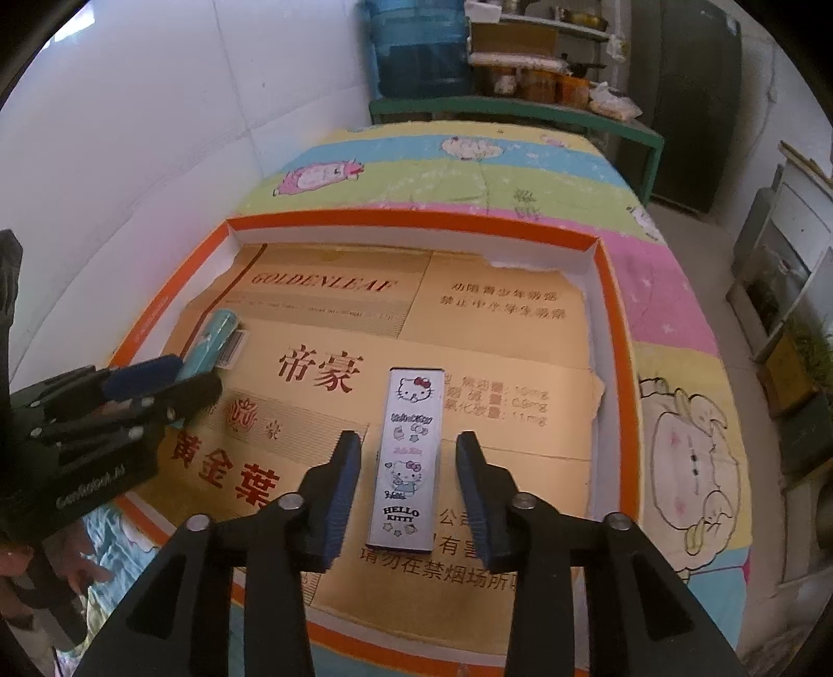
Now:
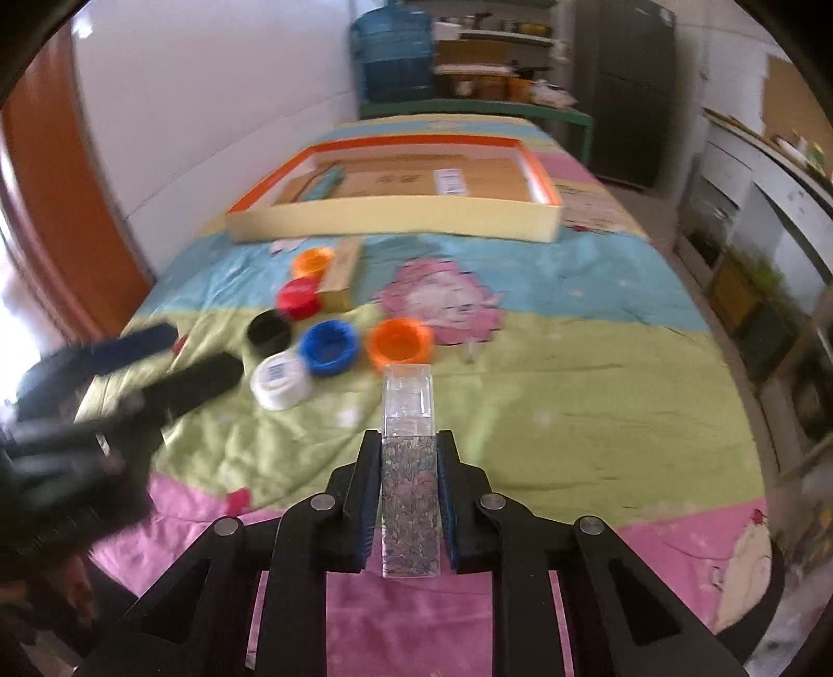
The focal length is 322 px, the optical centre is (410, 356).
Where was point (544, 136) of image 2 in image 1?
[613, 177]
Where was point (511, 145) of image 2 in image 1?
[577, 245]
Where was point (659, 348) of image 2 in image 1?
out of view
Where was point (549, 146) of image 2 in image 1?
[629, 210]
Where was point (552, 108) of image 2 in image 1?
[615, 120]
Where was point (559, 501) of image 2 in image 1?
out of view
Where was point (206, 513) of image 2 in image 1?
out of view
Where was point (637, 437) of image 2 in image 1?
out of view
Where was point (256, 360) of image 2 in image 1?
out of view
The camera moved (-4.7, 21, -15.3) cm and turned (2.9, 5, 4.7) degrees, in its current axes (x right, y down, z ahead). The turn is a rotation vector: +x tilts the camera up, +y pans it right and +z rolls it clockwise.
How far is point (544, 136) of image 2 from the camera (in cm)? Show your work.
Match in image 1: (613, 177)
Lens distortion: too large to triangulate
Estimated depth ≈ 49.6 cm
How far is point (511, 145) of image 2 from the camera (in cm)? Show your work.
Match in image 1: (577, 245)
Lens distortion: too large to triangulate
Estimated depth ≈ 34.5 cm
